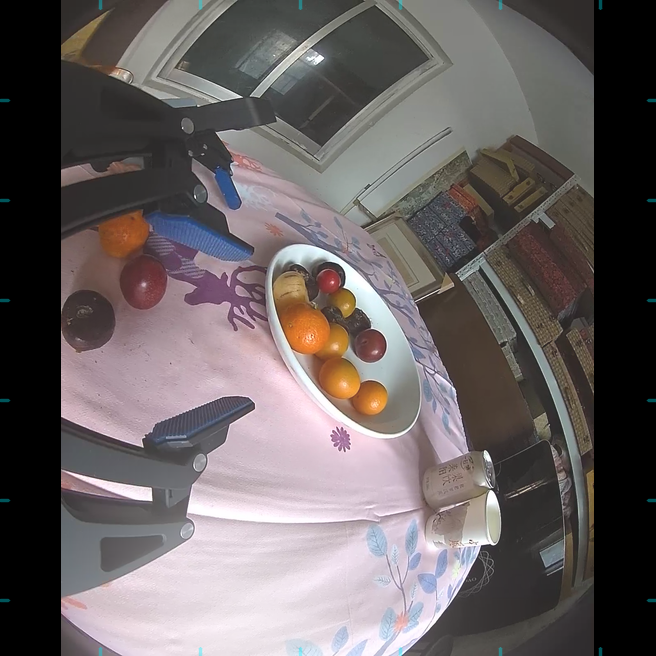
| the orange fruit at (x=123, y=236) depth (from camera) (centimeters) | 14.1 |
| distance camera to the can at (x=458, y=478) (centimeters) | 22.9 |
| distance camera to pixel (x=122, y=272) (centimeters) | 13.7 |
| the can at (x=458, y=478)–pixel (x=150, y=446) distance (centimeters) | 31.3 |
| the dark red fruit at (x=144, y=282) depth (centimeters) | 14.0 |
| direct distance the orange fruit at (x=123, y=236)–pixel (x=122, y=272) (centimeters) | 3.2 |
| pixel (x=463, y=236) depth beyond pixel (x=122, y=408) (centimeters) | 111.5 |
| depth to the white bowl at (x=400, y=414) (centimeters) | 27.7 |
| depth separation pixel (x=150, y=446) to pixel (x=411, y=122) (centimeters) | 95.1 |
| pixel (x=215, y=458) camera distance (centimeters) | 14.0 |
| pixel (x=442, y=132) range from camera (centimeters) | 103.9 |
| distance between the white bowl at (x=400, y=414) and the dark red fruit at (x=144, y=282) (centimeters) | 28.8 |
